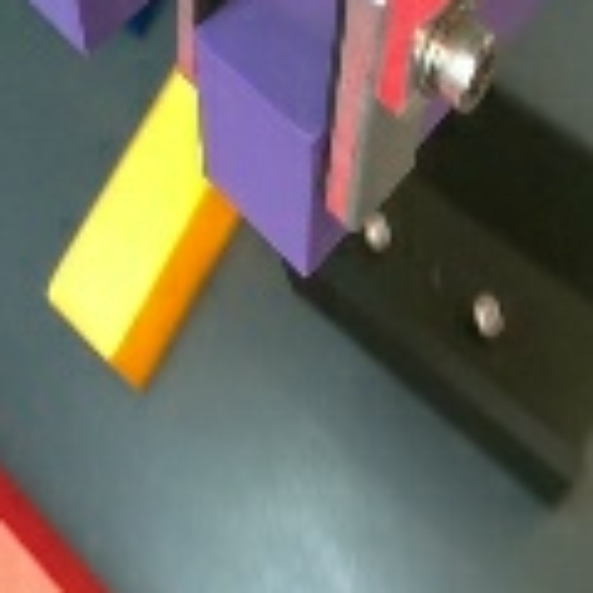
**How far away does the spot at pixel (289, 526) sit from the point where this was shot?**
I'd estimate 0.304 meters.

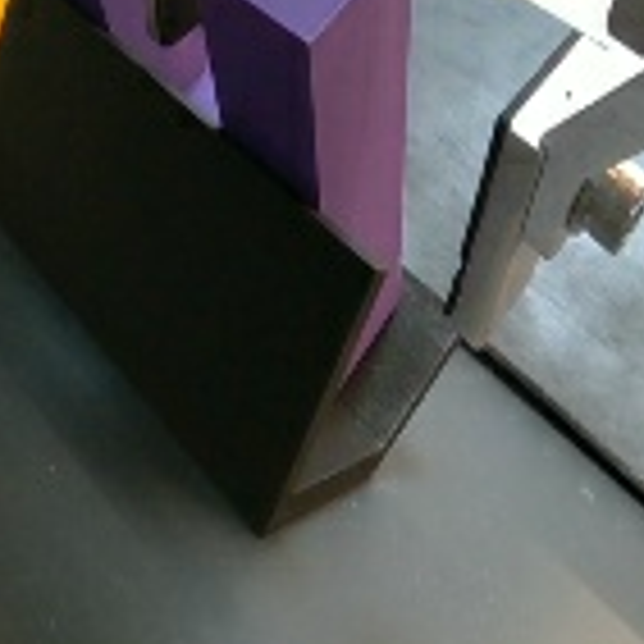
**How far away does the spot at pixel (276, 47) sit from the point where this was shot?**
I'd estimate 0.126 meters.

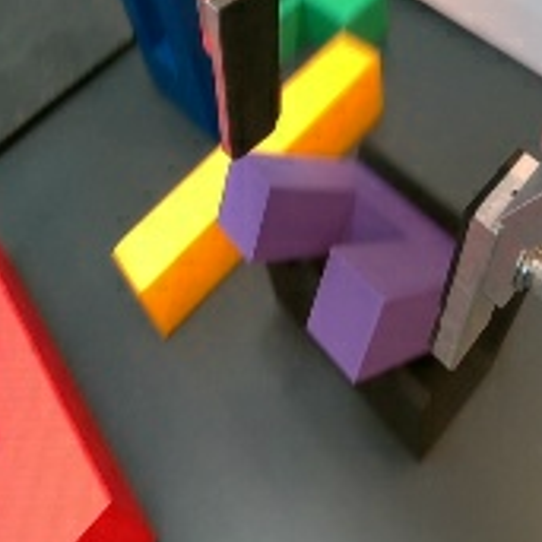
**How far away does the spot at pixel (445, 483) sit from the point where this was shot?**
I'd estimate 0.236 meters.

